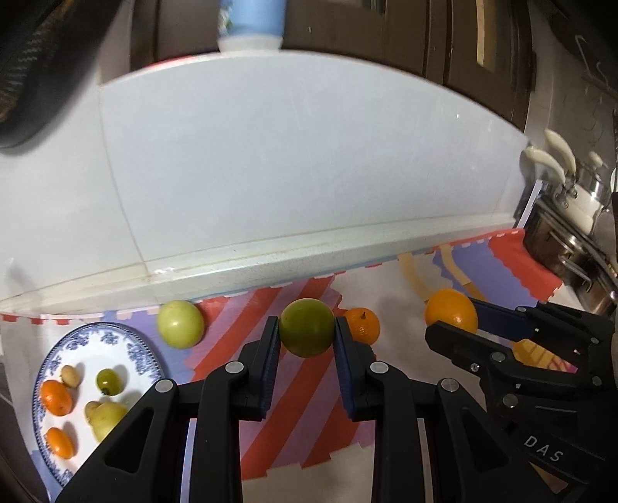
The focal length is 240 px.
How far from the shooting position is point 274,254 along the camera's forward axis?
25.4 centimetres

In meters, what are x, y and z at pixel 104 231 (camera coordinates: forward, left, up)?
(0.170, 0.200, 0.031)

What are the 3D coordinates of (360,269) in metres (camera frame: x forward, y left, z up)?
(0.289, -0.067, -0.008)

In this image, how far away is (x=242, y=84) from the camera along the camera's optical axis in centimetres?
14.1

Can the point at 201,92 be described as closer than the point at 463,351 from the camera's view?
No

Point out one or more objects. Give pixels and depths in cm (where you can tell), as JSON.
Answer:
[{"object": "ledge", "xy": [270, 247], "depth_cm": 25.3}, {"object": "larger pale green fruit", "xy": [180, 323], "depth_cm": 18.9}, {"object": "blue-patterned plate", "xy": [128, 348], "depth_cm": 18.4}, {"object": "small green fruit", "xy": [306, 327], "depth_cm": 10.8}, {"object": "blue container", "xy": [249, 23]}, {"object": "stemmed orange mandarin", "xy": [363, 326], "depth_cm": 20.4}]

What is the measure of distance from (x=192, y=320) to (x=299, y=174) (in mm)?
168

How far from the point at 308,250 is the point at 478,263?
0.296m

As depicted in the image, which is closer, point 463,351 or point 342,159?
point 463,351

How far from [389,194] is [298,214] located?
0.112 metres

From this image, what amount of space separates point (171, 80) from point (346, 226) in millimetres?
234

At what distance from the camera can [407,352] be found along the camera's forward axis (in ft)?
0.708

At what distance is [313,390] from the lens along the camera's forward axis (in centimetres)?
18.6

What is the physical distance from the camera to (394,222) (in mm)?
290

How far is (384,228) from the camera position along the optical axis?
28.9 centimetres

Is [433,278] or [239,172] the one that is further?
[433,278]

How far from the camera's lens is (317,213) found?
246 millimetres

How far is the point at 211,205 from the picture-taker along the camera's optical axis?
20.1 centimetres
